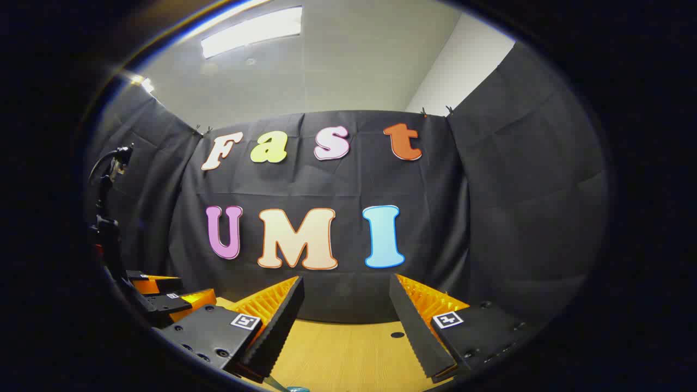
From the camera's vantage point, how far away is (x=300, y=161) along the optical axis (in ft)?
2.935

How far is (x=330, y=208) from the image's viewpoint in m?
0.806

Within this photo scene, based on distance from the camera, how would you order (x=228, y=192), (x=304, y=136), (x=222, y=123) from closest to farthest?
(x=228, y=192), (x=304, y=136), (x=222, y=123)

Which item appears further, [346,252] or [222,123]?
[222,123]

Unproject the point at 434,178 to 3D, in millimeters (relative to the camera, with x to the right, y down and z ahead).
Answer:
(436, -126, 811)

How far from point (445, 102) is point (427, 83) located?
0.659 meters

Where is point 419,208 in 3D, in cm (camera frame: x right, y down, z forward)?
(32.9, 4.3, 77.2)

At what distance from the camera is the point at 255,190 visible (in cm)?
81.5

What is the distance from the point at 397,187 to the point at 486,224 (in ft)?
1.603

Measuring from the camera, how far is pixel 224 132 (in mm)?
1002

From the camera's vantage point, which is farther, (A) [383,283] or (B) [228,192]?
(B) [228,192]

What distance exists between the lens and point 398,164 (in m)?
0.862

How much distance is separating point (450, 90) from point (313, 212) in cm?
169.5

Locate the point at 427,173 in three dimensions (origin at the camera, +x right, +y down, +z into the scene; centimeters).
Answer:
(40.0, -15.6, 82.7)

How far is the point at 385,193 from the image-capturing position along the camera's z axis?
32.25 inches

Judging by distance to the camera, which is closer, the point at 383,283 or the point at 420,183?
the point at 383,283

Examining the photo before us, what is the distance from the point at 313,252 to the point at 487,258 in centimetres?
80.6

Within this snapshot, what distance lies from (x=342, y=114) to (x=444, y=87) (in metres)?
1.202

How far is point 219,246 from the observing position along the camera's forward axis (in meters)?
0.701

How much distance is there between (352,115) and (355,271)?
1010 mm

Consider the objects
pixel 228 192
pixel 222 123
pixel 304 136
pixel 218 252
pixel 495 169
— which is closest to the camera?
pixel 495 169

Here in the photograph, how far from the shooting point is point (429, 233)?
28.71 inches

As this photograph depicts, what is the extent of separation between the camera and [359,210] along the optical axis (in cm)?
80.1
